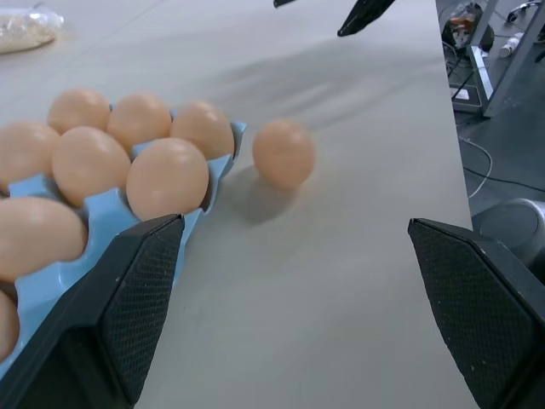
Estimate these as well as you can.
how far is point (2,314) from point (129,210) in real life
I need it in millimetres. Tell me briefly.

Best guess: 71 millimeters.

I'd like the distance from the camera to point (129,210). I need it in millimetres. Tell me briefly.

It's roughly 182 millimeters from the lens.

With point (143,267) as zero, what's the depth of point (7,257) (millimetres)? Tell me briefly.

About 71 millimeters further away.

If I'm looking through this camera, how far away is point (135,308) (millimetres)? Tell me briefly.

Around 67 millimeters.

